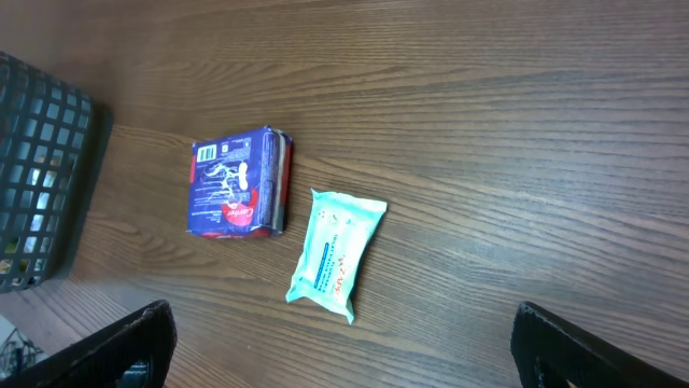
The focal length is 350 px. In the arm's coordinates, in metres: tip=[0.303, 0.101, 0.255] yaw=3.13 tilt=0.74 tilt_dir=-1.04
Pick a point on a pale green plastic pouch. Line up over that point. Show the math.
Pale green plastic pouch: at (346, 216)
Spot straight below the gripper: (460, 277)
Offset right in the image ~ -0.110 m
Offset up in the image ~ 0.061 m
Image right, in the arm's axes = (cos(yaw), sin(yaw)) = (cos(3.13), sin(3.13)) = (-1.000, 0.012)
Image up, in the arm's axes = (-sin(yaw), cos(yaw)) = (-0.012, -1.000)
Move = offset right * image right + offset up * image up = -0.110 * (-1.000, 0.012) + 0.061 * (-0.012, -1.000) = (0.109, -0.062) m
Target = tip + move = (0.303, 0.101) + (0.109, -0.062) = (0.412, 0.039) m
Length of the move = sqrt(0.109**2 + (-0.062)**2) = 0.125 m
Lined up to begin with (within 0.02 m)? 0.125 >= 0.02, so no
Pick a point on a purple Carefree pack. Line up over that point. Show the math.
Purple Carefree pack: at (240, 162)
Spot straight below the gripper: (460, 277)
Offset right in the image ~ -0.231 m
Offset up in the image ~ 0.125 m
Image right, in the arm's axes = (cos(yaw), sin(yaw)) = (cos(3.13), sin(3.13)) = (-1.000, 0.012)
Image up, in the arm's axes = (-sin(yaw), cos(yaw)) = (-0.012, -1.000)
Move = offset right * image right + offset up * image up = -0.231 * (-1.000, 0.012) + 0.125 * (-0.012, -1.000) = (0.230, -0.128) m
Target = tip + move = (0.303, 0.101) + (0.230, -0.128) = (0.533, -0.027) m
Length of the move = sqrt(0.230**2 + (-0.128)**2) = 0.263 m
Lined up to begin with (within 0.02 m)? 0.263 >= 0.02, so no
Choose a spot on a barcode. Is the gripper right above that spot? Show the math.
Barcode: at (207, 151)
Spot straight below the gripper: (460, 277)
Offset right in the image ~ -0.289 m
Offset up in the image ~ 0.146 m
Image right, in the arm's axes = (cos(yaw), sin(yaw)) = (cos(3.13), sin(3.13)) = (-1.000, 0.012)
Image up, in the arm's axes = (-sin(yaw), cos(yaw)) = (-0.012, -1.000)
Move = offset right * image right + offset up * image up = -0.289 * (-1.000, 0.012) + 0.146 * (-0.012, -1.000) = (0.287, -0.149) m
Target = tip + move = (0.303, 0.101) + (0.287, -0.149) = (0.590, -0.048) m
Length of the move = sqrt(0.287**2 + (-0.149)**2) = 0.323 m
Lined up (within 0.02 m)? 0.323 >= 0.02, so no
